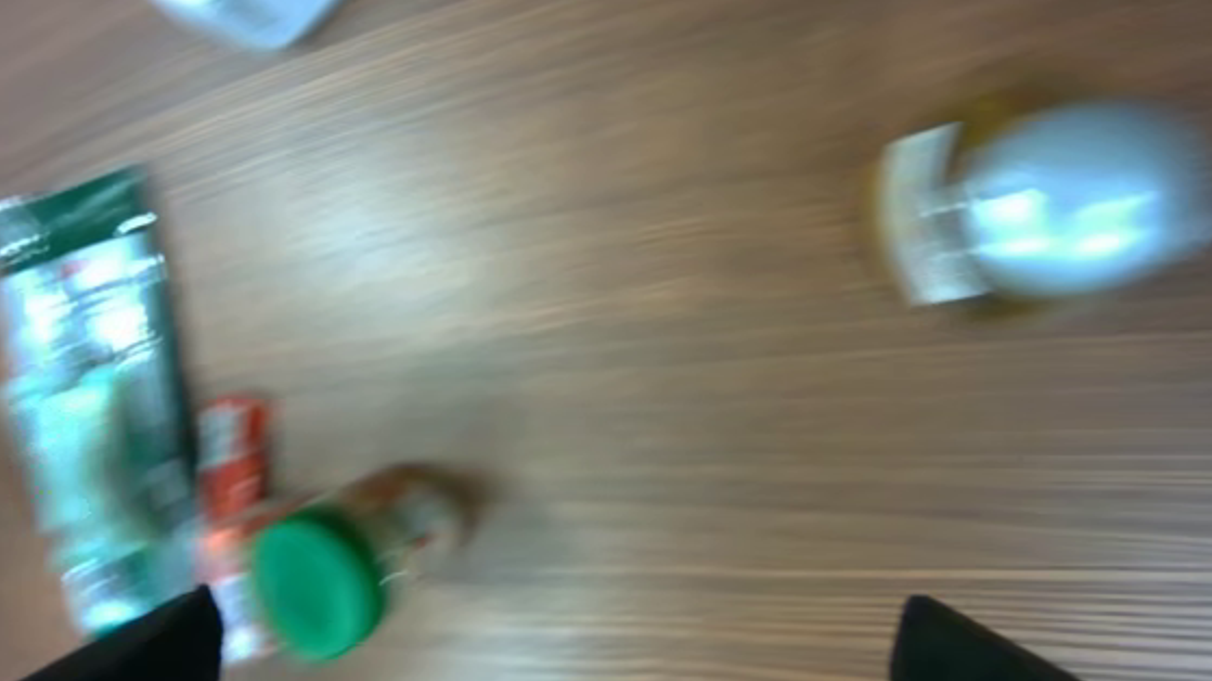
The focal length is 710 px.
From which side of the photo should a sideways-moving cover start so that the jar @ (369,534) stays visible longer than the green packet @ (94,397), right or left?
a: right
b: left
b: left
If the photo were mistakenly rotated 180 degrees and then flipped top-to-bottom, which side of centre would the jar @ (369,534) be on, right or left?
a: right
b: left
a: right
